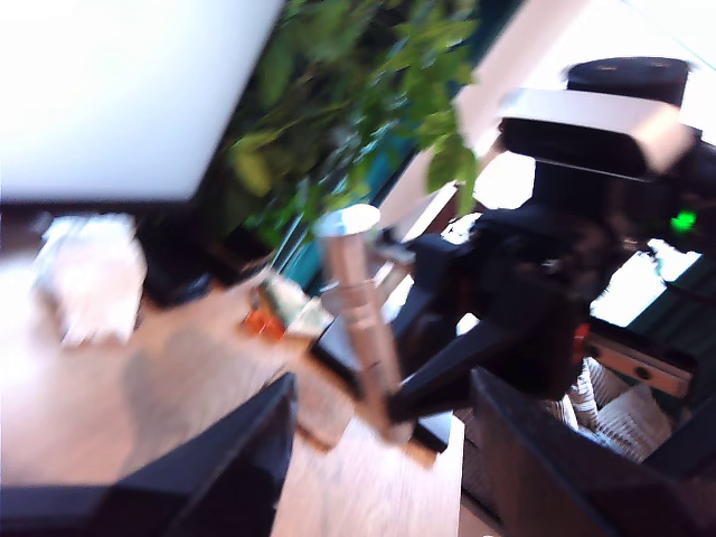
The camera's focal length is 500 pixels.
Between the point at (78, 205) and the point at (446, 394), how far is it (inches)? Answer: 12.6 inches
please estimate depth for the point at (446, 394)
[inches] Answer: 8.2 inches
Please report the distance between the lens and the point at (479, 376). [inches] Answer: 4.9 inches
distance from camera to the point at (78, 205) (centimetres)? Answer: 38.1 centimetres
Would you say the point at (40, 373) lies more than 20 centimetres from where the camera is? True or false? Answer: True
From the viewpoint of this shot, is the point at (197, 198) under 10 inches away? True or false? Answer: False
